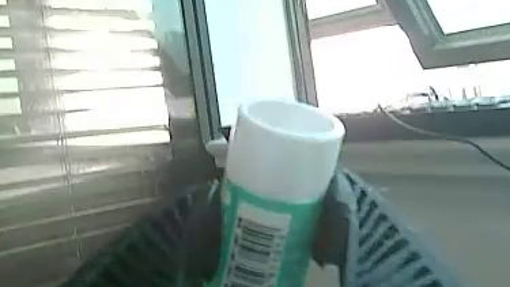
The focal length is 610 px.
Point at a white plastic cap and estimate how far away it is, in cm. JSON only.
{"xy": [284, 150], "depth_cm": 11.5}
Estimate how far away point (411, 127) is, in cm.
48.7
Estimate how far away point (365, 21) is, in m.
1.133
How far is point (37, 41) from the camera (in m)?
0.643
